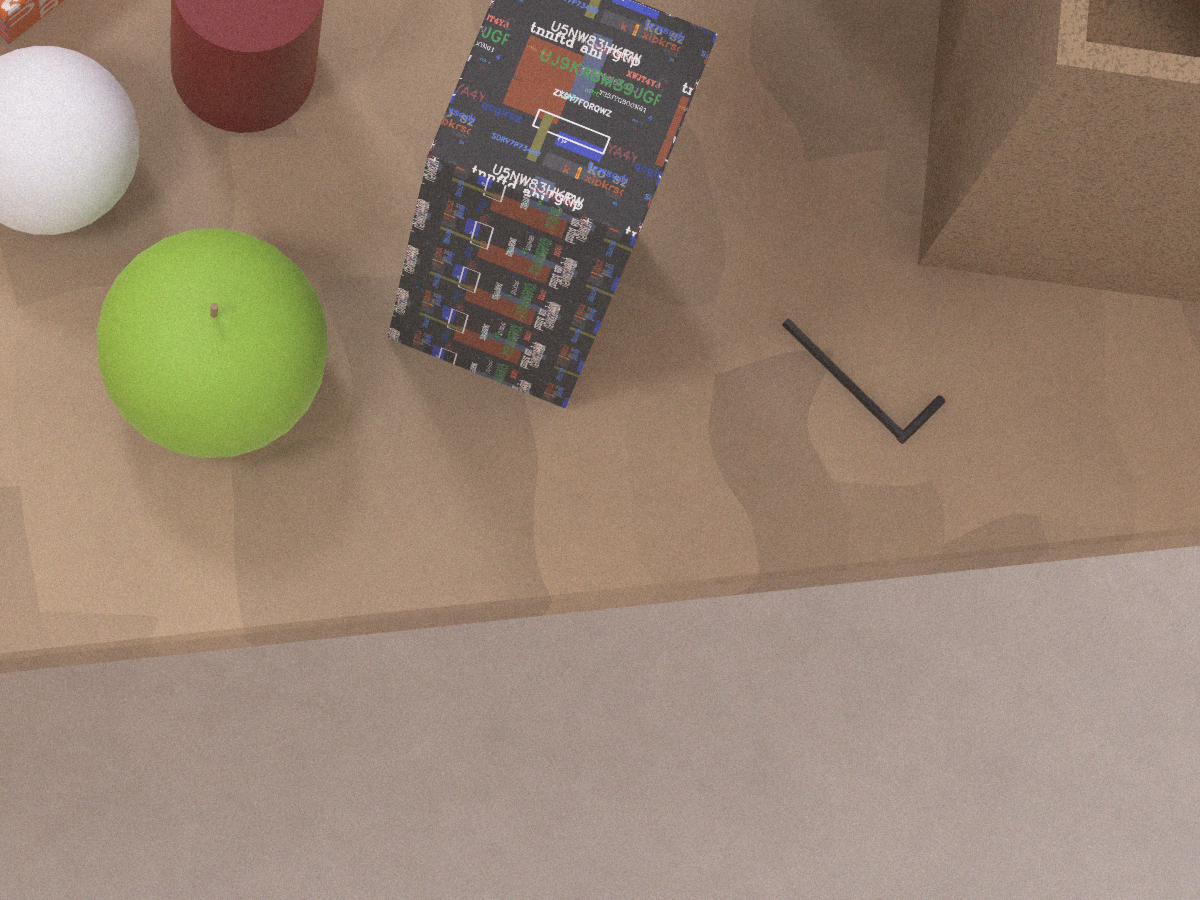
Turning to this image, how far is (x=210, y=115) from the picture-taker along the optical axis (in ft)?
4.388

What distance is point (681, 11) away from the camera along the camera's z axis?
1.379m

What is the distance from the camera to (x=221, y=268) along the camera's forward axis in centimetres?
126.0

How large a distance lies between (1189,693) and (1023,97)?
1.131 m

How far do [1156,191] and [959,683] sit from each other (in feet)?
3.376

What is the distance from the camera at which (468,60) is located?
1.143 m

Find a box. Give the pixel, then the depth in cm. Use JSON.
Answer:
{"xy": [543, 185], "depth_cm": 113.5}

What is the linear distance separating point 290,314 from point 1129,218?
0.295m

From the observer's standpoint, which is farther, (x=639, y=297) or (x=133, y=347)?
(x=639, y=297)

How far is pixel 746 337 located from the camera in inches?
53.21

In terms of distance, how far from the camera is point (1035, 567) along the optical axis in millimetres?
2285

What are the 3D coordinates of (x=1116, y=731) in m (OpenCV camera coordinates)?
(0.318, 0.173, 2.266)

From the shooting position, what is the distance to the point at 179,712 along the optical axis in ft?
7.225

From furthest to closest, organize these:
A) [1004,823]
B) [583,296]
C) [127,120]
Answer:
1. [1004,823]
2. [127,120]
3. [583,296]

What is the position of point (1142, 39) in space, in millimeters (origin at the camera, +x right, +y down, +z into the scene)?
(205, -155, 1394)

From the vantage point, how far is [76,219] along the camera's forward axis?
1.293 m

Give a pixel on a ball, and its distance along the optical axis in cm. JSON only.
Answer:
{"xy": [62, 140], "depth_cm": 127.3}

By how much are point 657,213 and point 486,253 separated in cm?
17.0

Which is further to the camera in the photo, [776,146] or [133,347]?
[776,146]
